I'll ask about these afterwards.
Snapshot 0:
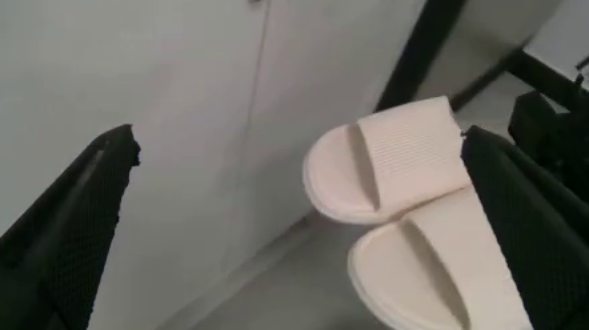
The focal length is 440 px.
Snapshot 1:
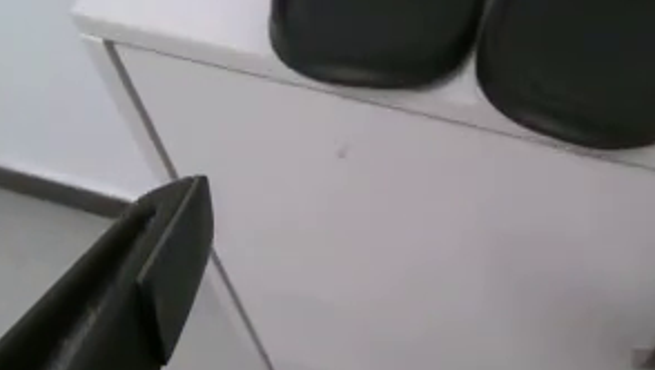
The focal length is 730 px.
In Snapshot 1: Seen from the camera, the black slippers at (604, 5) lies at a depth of 26 centimeters.
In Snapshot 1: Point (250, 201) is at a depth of 37 centimeters.
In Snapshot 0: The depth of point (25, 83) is 22 centimeters.
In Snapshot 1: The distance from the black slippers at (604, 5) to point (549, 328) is 18 centimeters.
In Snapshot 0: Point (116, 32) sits 25 centimeters from the camera.
